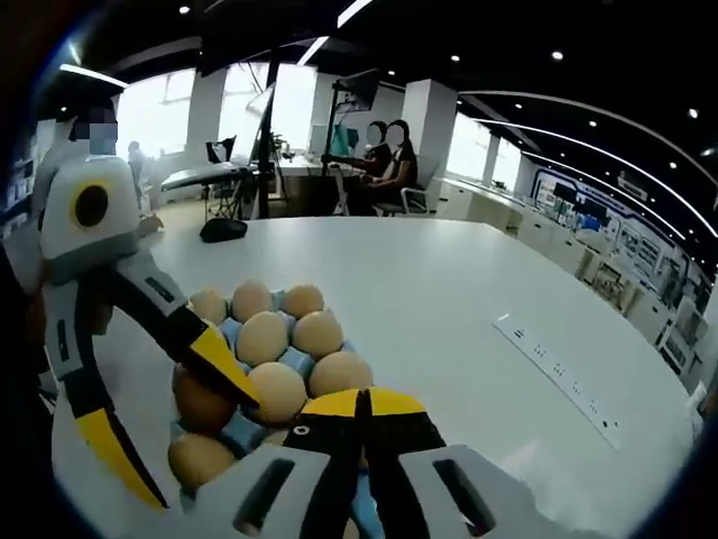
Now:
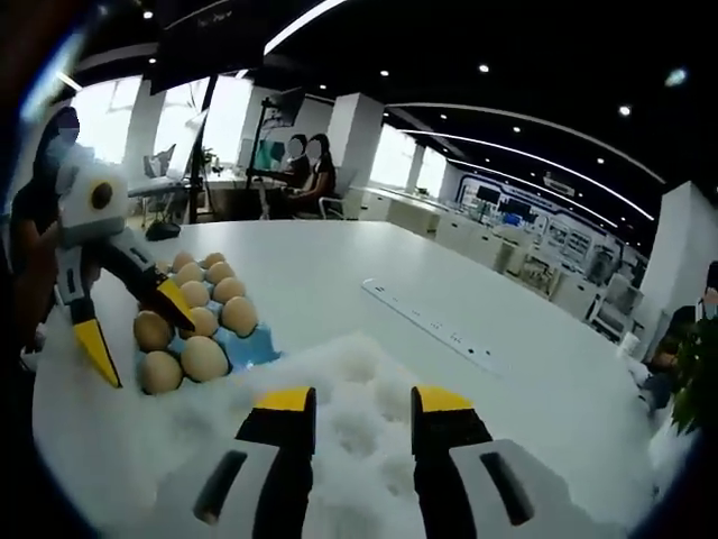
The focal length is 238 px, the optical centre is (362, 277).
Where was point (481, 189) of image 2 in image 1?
[558, 186]
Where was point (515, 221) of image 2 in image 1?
[595, 226]
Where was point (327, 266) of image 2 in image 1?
[448, 293]
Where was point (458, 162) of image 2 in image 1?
[533, 155]
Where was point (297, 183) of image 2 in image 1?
[377, 171]
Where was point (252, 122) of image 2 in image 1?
[323, 108]
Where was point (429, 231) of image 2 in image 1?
[508, 228]
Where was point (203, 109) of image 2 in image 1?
[267, 87]
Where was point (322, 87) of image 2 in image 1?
[391, 72]
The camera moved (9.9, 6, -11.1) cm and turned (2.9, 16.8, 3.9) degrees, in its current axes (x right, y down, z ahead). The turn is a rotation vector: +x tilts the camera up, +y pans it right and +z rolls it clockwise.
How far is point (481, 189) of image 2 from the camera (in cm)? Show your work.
In image 1: (558, 186)
Lens distortion: too large to triangulate
Depth by eye ≈ 479.9 cm
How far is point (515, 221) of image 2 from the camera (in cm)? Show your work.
In image 1: (595, 226)
Lens distortion: too large to triangulate
Depth by eye ≈ 272.8 cm
